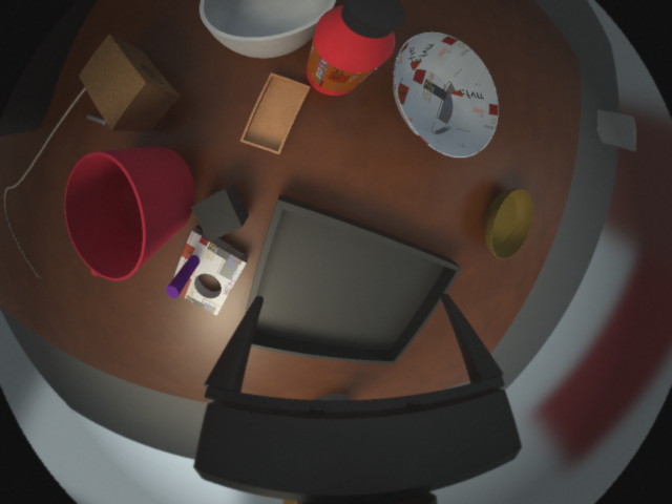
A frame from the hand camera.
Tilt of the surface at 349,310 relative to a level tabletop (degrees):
0 degrees
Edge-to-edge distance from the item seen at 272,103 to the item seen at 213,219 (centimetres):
4 cm
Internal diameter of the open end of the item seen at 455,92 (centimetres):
12 cm
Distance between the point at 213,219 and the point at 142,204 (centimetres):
7 cm
